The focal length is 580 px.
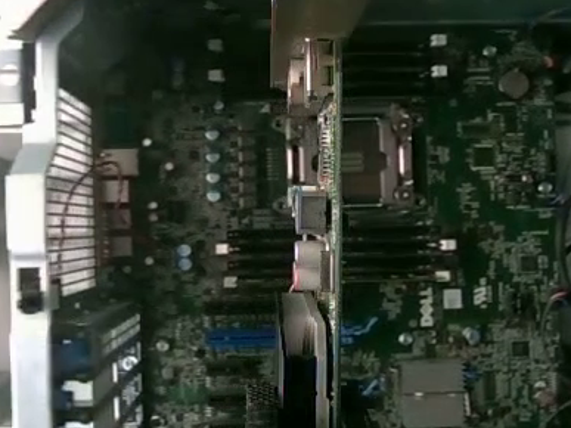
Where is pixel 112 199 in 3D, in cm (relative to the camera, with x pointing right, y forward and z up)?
(-10.9, 36.7, 0.9)

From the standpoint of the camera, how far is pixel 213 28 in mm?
386

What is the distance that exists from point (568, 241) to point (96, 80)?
333mm

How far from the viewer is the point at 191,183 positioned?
396 millimetres

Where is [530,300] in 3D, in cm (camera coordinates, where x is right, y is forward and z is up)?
(16.8, 39.7, -5.9)

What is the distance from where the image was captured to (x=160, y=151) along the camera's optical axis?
39.6 centimetres

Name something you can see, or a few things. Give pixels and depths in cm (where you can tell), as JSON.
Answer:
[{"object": "CPU socket", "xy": [375, 154], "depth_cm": 39.5}, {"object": "gpu", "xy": [306, 310]}]

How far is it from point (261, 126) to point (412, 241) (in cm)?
12.8

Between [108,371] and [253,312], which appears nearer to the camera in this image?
[108,371]

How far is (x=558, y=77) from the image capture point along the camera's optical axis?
413mm

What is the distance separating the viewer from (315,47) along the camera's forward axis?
0.144 meters

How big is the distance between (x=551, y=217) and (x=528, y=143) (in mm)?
53

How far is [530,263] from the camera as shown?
396mm

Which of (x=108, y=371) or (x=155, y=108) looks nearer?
(x=108, y=371)

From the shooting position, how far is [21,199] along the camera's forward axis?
245 mm

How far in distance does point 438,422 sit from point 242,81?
10.44 inches

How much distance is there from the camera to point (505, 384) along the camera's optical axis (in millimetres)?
395
